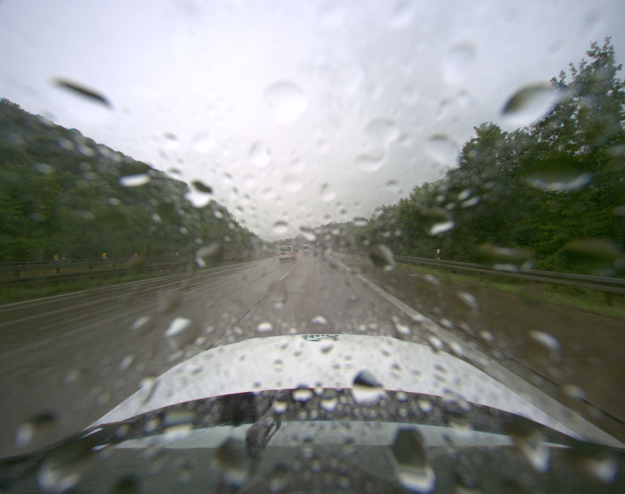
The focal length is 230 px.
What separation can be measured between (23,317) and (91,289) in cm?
222

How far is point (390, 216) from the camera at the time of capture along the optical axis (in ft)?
107

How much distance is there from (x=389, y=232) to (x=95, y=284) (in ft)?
112

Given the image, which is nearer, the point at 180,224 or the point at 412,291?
the point at 412,291

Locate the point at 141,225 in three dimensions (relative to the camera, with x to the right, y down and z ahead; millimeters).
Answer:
(-36403, -4107, 48602)

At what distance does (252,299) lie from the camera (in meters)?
7.42

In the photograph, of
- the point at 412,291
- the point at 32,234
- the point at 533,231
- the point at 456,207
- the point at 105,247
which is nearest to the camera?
the point at 412,291

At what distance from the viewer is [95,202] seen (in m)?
41.7

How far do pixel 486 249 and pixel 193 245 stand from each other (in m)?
69.6

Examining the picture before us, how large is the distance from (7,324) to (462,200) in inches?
893

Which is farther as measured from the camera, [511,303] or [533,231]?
[533,231]

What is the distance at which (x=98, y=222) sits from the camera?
40.3 m

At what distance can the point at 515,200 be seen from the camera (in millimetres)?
14537

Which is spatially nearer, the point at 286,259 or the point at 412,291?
the point at 412,291

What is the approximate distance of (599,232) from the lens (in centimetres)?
890

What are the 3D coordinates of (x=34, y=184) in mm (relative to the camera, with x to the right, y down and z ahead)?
(-38335, -8110, 31714)

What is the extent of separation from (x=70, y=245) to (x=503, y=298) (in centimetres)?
4870

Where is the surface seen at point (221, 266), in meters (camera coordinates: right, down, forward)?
(-10.01, 2.20, 24.66)

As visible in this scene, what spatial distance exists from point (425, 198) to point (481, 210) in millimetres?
4882

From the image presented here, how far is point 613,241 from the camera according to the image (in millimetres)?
9396

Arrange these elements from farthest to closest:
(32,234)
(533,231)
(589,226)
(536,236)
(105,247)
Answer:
(105,247) > (32,234) > (533,231) > (536,236) > (589,226)

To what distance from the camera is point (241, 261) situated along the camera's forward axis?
31946 mm

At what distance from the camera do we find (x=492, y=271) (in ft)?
28.3
